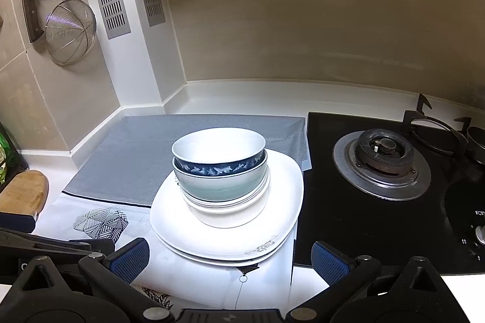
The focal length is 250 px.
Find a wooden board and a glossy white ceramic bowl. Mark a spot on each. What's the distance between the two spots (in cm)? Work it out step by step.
Wooden board: at (23, 196), depth ≈ 49.4 cm
Glossy white ceramic bowl: at (219, 188), depth ≈ 30.6 cm
Gap across the image ≈ 52.2 cm
Depth gap = 49.4 - 30.6 = 18.8 cm
Distance = sqrt(gap across the image^2 + depth gap^2) = sqrt(52.2^2 + 18.8^2) = 55.5 cm
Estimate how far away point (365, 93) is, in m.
0.60
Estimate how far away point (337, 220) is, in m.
0.36
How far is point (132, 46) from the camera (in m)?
0.54
